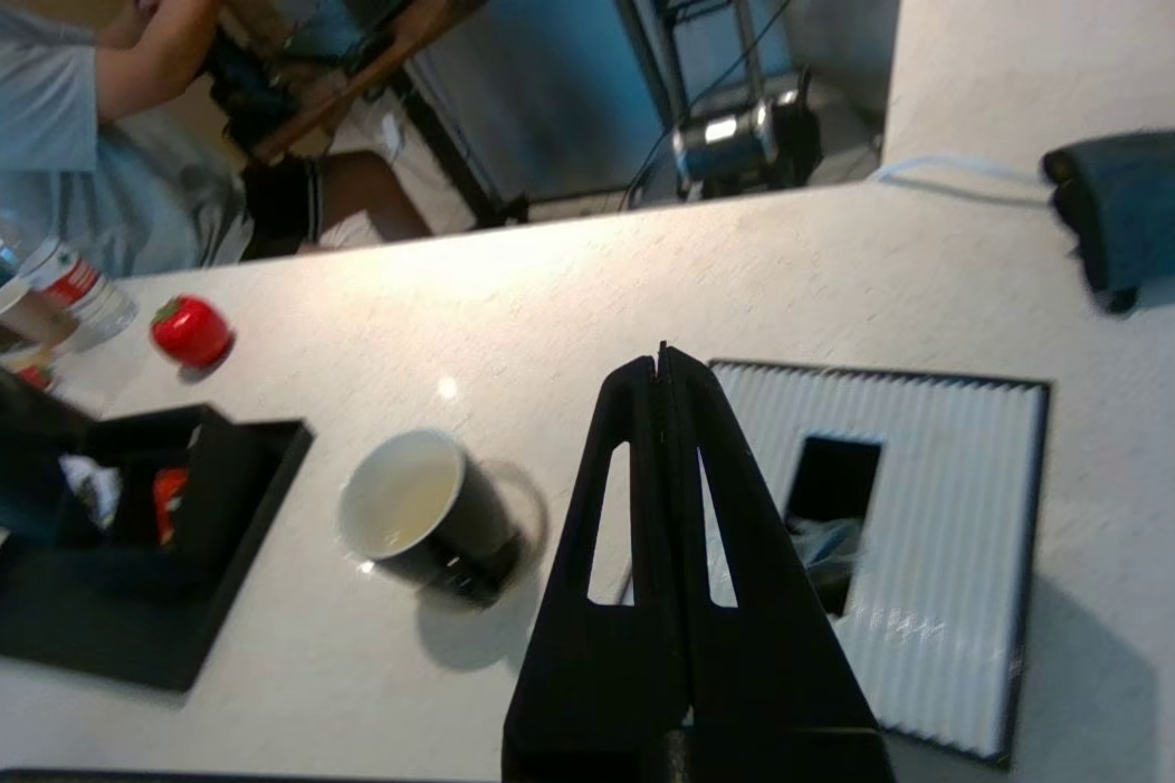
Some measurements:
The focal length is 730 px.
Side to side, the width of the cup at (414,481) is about 3.2 inches.
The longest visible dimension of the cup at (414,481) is 4.7 inches.
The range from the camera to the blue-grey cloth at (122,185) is 49.7 inches.
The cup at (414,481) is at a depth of 18.2 inches.
